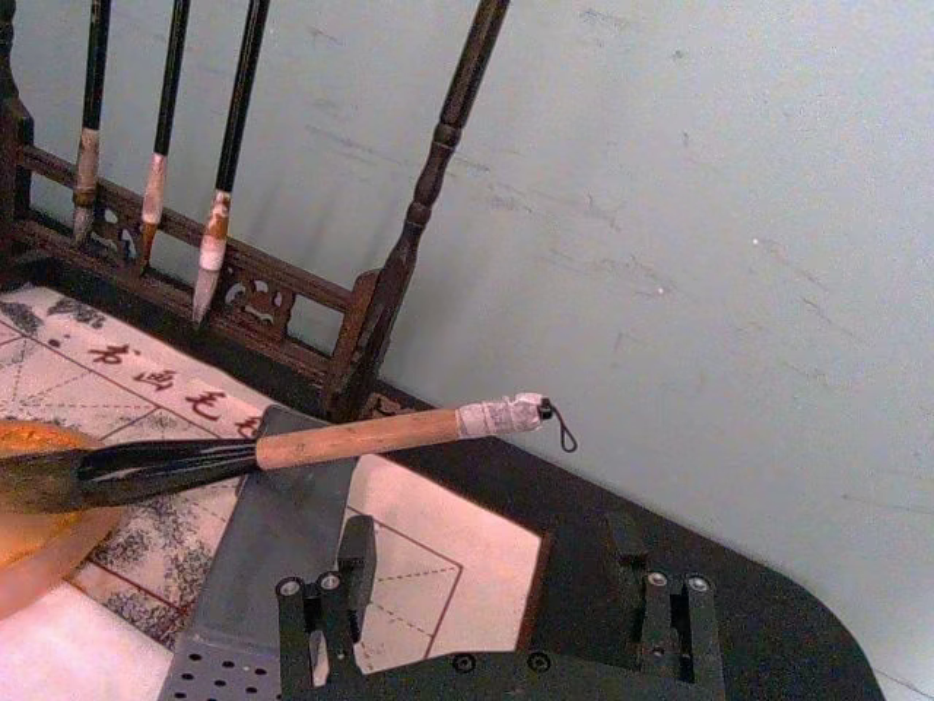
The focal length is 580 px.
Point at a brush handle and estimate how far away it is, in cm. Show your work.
Pixel: (517, 415)
Edges: (255, 453), (542, 409)
Span in the image = sqrt((542 - 255)**2 + (453 - 409)**2) = 290 px
Physical span ~ 11.3 cm
Depth = focal length * physical span / span in the image = 580 * 11.3 / 290 = 22.6 cm
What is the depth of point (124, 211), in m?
0.324
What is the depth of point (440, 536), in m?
0.330
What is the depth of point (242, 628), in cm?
17.5
